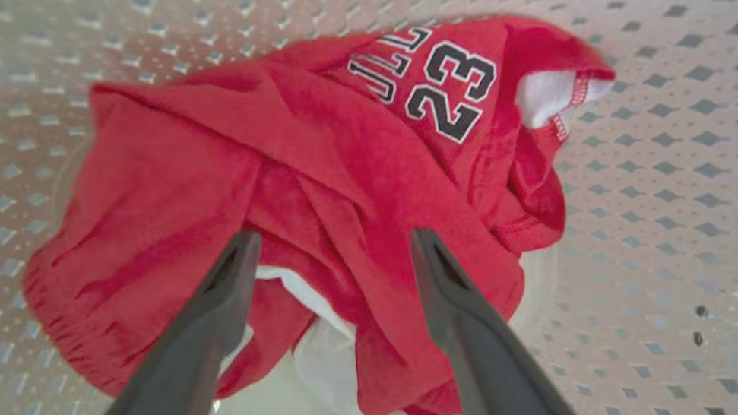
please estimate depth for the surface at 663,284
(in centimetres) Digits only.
17.2
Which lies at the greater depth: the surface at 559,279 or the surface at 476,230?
surface at 559,279
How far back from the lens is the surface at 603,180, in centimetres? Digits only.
18.3
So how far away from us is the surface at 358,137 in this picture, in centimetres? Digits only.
14.5
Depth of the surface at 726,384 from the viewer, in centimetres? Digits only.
14.9
